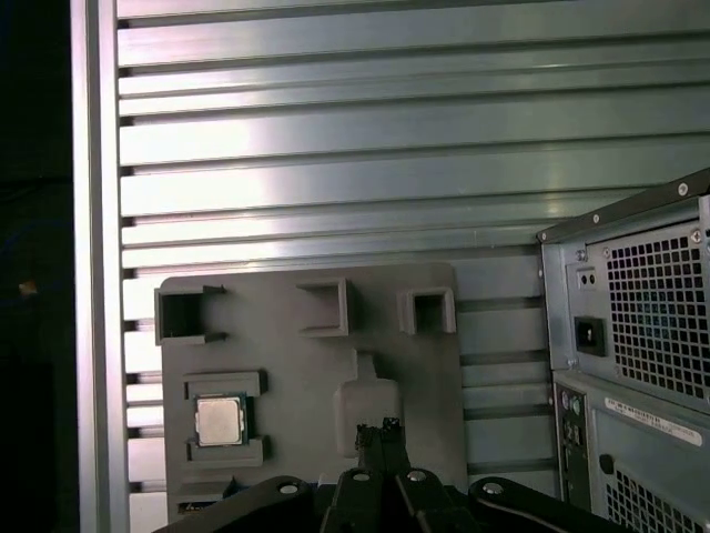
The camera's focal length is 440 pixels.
If I'm looking through this camera, how far away is point (686,400) (meters)?
0.203m.
Depth of point (638,170) from the viewer (meters)?
0.334m.
Between point (263,292) and point (130,414), what's the distance (meters)?
0.137m.
Estimate how far point (686,400) lies from point (676,512) in the physical scene. I need it in meters.
0.050m.
How far is point (554,363) from me, looking through this camera (meters)?
0.316m.
